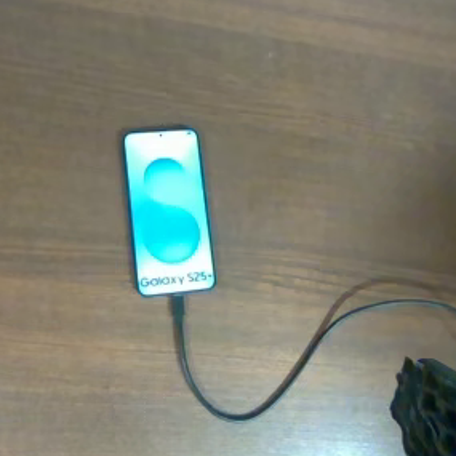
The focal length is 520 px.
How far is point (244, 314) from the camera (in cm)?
50.2
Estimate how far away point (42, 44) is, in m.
0.518
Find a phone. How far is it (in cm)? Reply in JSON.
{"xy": [172, 237], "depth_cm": 49.6}
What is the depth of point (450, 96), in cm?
59.4
